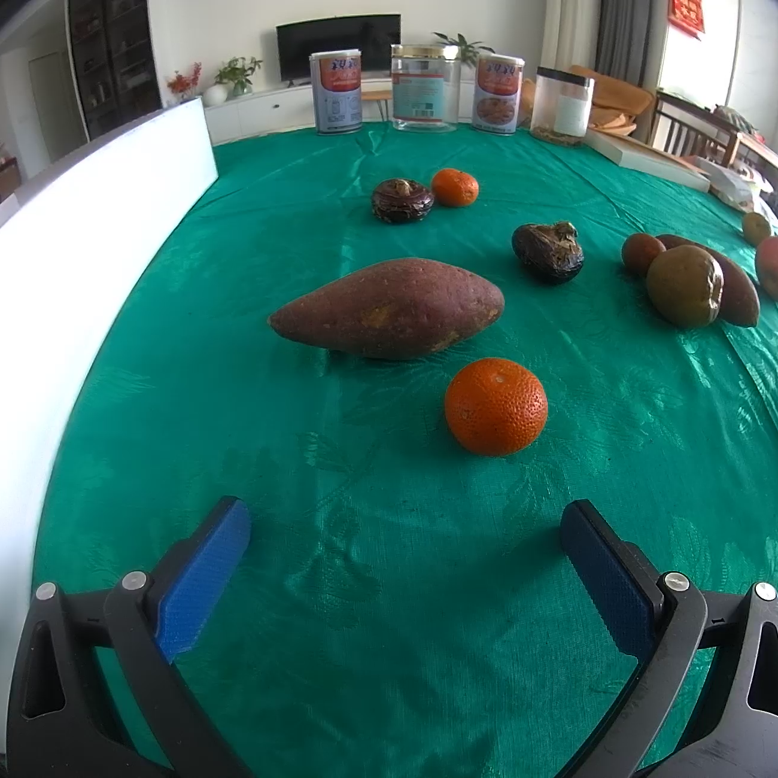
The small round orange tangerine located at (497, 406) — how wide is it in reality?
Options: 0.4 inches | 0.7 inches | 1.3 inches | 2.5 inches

1.3 inches

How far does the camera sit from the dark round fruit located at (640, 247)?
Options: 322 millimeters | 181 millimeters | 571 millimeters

181 millimeters

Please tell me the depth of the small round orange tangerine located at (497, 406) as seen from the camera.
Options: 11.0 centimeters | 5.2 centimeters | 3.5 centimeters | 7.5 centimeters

11.0 centimeters

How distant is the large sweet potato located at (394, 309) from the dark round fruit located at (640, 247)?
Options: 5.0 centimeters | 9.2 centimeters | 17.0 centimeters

17.0 centimeters

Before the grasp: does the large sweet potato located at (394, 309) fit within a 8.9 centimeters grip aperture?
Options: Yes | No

Yes

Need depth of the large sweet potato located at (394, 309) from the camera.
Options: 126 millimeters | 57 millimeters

126 millimeters

